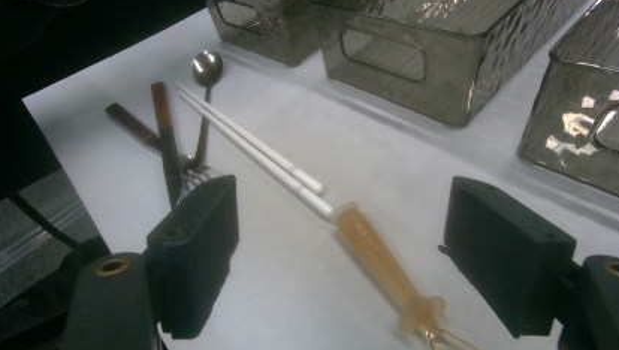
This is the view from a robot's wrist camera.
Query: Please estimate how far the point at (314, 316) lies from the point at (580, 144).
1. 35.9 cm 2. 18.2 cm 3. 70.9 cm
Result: 2.
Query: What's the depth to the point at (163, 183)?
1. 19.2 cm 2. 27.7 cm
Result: 2.
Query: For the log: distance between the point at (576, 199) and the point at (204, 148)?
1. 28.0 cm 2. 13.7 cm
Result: 1.
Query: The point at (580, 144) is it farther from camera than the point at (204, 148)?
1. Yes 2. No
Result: 2.
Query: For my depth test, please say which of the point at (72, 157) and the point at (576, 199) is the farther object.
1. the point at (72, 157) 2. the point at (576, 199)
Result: 1.
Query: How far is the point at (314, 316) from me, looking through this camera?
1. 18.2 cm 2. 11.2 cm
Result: 1.
